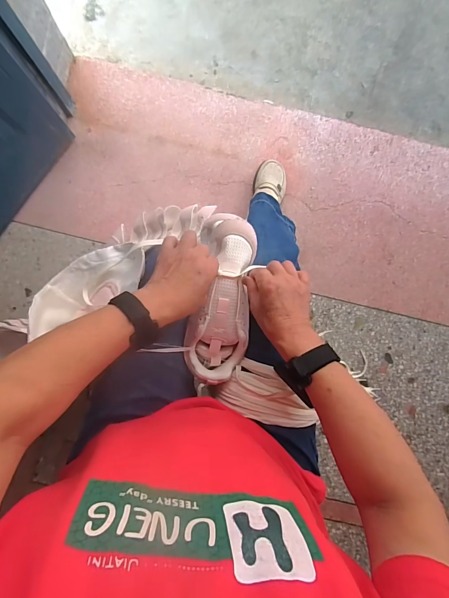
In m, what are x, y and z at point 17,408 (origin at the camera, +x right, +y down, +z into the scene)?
(-0.172, 0.092, 0.281)

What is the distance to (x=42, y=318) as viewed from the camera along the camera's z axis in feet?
1.63

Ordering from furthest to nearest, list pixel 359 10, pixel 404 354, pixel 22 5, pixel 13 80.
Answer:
pixel 359 10 → pixel 404 354 → pixel 22 5 → pixel 13 80

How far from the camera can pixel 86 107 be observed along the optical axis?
949mm

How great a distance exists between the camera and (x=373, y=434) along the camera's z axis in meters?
0.34

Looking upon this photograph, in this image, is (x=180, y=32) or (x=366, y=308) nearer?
(x=366, y=308)

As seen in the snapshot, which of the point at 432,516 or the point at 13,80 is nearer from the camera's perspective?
the point at 432,516

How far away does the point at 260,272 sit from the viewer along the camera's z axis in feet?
1.50

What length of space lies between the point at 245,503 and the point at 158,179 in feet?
2.82

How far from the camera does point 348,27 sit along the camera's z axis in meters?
1.11

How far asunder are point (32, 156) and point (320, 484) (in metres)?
0.91

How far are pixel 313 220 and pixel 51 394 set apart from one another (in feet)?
2.74

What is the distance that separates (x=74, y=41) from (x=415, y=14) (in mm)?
1127

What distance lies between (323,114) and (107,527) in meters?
1.14

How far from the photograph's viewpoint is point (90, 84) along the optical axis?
962 millimetres

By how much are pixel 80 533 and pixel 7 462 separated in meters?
0.11

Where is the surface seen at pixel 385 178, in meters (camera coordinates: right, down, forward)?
(0.477, -0.356, 0.998)

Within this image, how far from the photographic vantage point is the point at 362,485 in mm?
334

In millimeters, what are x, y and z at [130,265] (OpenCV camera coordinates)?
(-144, -52, 517)

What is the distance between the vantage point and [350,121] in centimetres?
103.5

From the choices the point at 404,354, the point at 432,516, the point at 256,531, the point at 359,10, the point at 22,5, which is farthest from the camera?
the point at 359,10

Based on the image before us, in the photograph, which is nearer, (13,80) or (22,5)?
(13,80)

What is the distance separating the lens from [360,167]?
990 millimetres
